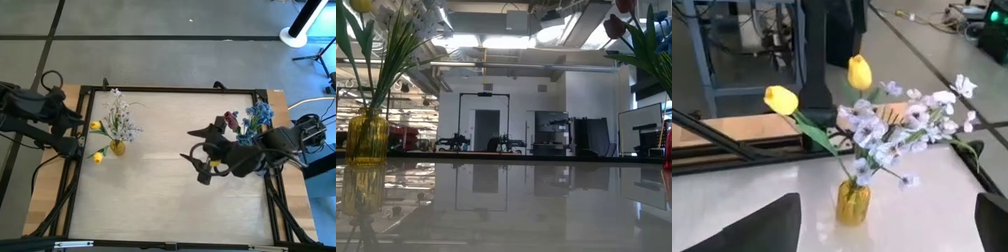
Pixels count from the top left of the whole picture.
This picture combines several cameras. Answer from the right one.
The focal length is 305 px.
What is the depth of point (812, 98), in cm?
61.1
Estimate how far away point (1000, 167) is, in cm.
203.2
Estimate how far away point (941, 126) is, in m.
0.414
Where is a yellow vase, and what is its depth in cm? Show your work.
Position in the image: (854, 202)
Edges: (836, 199), (867, 207)
Apparent size = √((867 - 836)² + (207 - 199)²) = 32 px
Actual size ≈ 5.9 cm
Depth = focal length · actual size / apparent size = 305 · 5.9 / 32 = 56.2 cm
